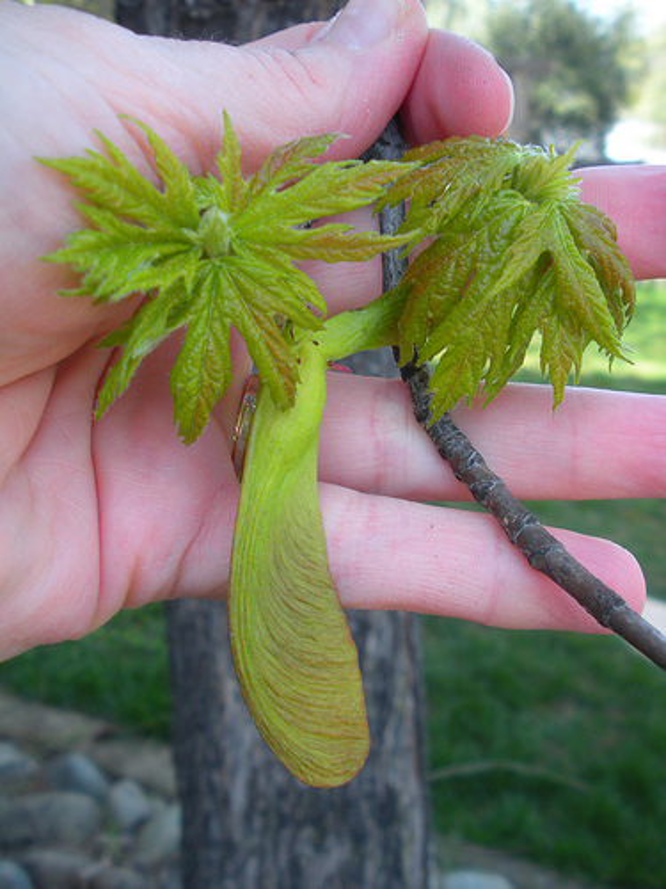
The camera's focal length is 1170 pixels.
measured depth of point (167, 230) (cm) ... 16.4
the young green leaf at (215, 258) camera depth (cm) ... 16.6
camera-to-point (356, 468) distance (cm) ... 23.1
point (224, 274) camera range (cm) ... 16.6
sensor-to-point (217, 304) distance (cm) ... 16.7
